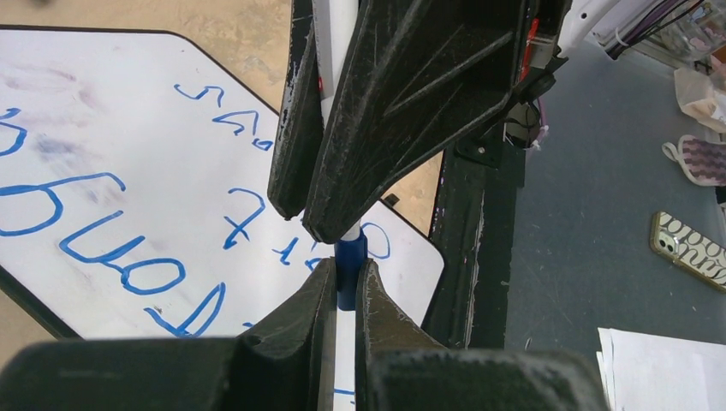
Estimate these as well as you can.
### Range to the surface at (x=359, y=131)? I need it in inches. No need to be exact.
3 in.

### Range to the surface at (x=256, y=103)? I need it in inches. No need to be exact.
16 in.

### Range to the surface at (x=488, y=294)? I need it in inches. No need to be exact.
18 in.

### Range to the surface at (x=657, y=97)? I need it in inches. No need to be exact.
27 in.

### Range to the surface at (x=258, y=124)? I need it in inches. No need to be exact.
15 in.

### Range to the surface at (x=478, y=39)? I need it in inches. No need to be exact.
4 in.

